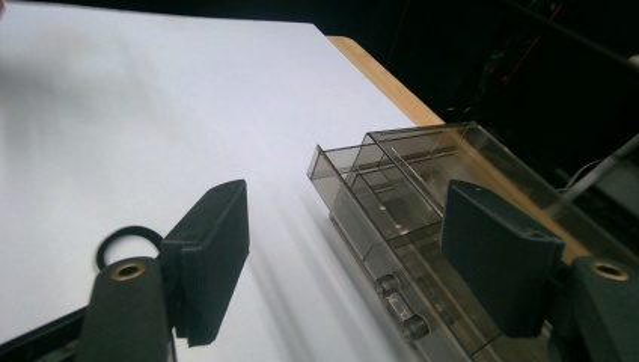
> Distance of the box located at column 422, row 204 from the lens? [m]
0.218 m
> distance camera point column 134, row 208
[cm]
26.7 cm
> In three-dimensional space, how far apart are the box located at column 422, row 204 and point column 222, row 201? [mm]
164 mm
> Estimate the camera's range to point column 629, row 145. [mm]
1206 mm
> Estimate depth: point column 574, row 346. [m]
0.060 m
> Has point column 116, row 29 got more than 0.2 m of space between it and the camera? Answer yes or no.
Yes
